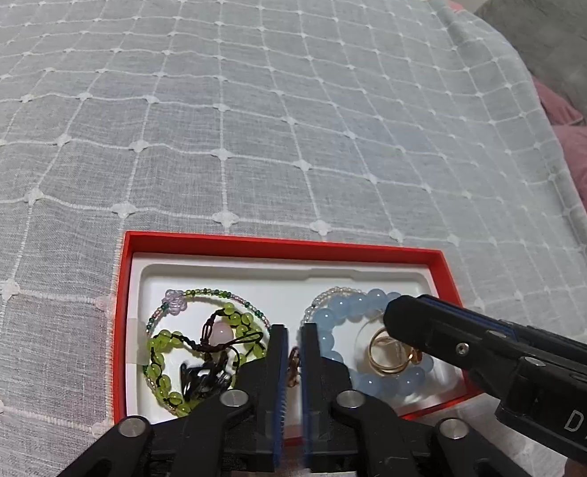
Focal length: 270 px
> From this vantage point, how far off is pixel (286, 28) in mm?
490
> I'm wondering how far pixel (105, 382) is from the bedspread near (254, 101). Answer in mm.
303
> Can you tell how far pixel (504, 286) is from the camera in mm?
282
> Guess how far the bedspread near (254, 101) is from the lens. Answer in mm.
334
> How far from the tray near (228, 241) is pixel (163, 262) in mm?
32
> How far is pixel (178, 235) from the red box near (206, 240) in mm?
13
